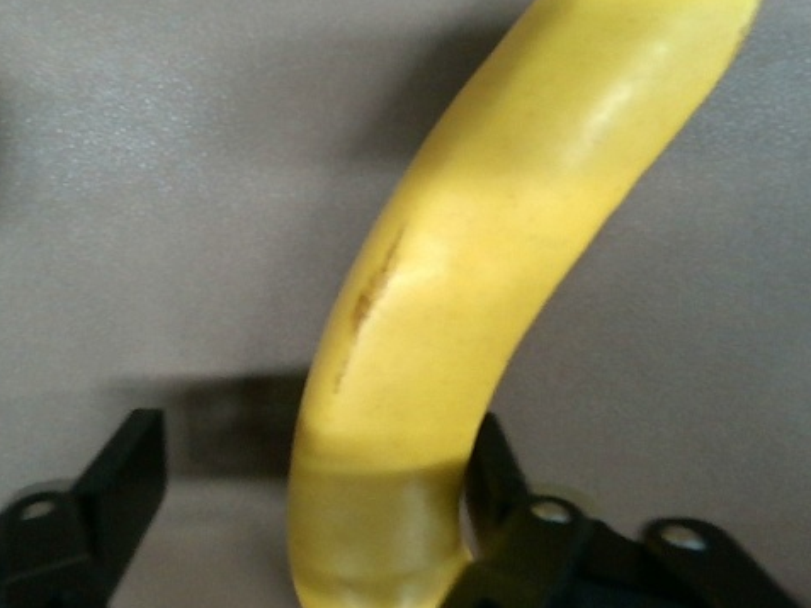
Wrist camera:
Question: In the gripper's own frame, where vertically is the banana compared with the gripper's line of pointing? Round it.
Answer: 10 cm up

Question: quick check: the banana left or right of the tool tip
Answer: right

